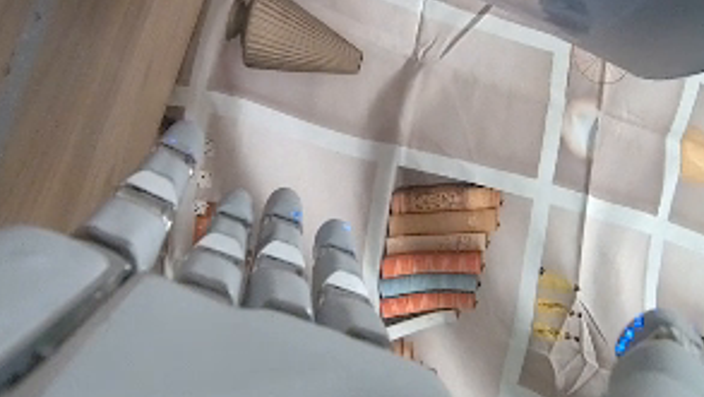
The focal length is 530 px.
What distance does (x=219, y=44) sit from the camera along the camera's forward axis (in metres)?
0.498

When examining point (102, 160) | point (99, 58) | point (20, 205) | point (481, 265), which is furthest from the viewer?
point (481, 265)

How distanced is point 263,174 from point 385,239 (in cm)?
13.7

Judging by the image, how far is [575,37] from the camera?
0.716 feet

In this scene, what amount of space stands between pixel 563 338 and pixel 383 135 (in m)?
0.255

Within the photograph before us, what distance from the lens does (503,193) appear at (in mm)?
534

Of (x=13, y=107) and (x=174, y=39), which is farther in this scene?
(x=174, y=39)

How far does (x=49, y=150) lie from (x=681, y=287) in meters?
0.604

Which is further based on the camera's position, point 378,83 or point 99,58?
point 378,83

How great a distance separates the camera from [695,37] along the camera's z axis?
189 millimetres

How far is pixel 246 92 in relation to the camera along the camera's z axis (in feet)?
1.658

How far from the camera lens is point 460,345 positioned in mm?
552

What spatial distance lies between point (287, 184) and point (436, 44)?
8.04 inches

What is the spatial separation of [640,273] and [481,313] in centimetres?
16.9

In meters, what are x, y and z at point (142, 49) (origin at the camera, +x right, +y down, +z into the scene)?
(-0.151, -0.100, 0.379)

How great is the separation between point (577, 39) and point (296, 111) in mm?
340

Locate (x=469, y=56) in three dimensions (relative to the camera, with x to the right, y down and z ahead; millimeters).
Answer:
(121, -136, 554)

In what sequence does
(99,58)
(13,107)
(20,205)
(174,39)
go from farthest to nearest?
(174,39) > (99,58) > (20,205) > (13,107)

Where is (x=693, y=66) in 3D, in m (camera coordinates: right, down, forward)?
(0.128, -0.046, 0.203)

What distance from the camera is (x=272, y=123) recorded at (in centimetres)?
51.5

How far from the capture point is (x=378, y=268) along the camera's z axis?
0.540m

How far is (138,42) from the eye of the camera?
36.5cm

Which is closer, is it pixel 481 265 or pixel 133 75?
pixel 133 75
